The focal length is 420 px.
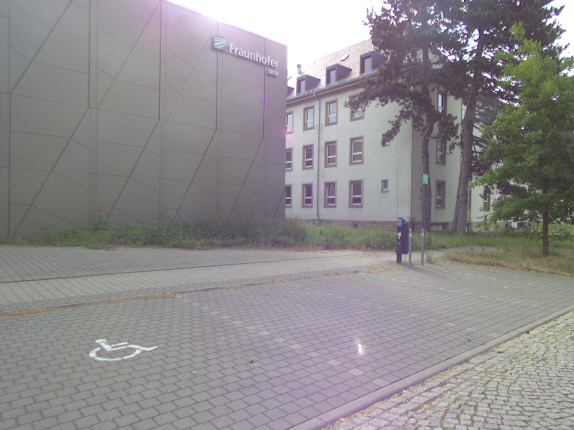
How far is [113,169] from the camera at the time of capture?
16.7m

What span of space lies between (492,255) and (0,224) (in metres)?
16.5

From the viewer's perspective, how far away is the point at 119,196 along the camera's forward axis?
16817 mm

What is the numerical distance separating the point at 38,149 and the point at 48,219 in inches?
95.3

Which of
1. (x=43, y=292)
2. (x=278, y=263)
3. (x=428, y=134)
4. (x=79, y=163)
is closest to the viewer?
(x=43, y=292)

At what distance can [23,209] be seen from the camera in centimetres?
1481

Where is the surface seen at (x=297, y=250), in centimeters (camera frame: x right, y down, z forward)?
(37, 122, 1488)

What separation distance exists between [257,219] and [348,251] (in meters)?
5.07

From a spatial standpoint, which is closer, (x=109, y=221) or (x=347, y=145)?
(x=109, y=221)

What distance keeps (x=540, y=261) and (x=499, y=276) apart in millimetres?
2937

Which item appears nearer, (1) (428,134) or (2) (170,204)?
(2) (170,204)

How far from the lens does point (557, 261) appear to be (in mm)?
12106

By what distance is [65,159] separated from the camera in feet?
51.1

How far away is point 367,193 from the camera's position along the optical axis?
33.0 m

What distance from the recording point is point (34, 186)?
592 inches

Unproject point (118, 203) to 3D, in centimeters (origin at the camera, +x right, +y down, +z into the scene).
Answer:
(-666, -45, 1681)

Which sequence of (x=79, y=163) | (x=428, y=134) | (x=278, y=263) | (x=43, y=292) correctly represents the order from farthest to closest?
(x=428, y=134) → (x=79, y=163) → (x=278, y=263) → (x=43, y=292)

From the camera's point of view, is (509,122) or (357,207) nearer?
(509,122)

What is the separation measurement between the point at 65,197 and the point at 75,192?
0.37 metres

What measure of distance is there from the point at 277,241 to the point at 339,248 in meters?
2.43

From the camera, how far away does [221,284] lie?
8.35 meters

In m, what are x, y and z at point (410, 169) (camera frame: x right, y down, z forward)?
(8.99, -3.18, 29.93)

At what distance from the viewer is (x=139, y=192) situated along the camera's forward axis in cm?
1733
